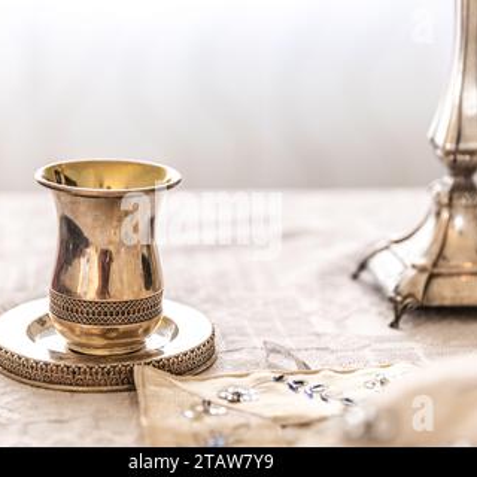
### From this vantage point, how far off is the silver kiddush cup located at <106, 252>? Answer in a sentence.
That's 79.2 cm.

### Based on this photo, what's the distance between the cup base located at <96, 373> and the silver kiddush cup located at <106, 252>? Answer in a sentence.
It comes to 5.6 cm.

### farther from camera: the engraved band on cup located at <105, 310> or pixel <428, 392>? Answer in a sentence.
The farther one is the engraved band on cup located at <105, 310>.

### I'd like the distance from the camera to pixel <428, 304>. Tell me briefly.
90.3 cm or so.

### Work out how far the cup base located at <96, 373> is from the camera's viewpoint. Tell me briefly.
Depth: 78.3 cm.

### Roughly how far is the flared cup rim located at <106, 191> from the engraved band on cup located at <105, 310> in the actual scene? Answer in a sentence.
It comes to 5.8 cm.

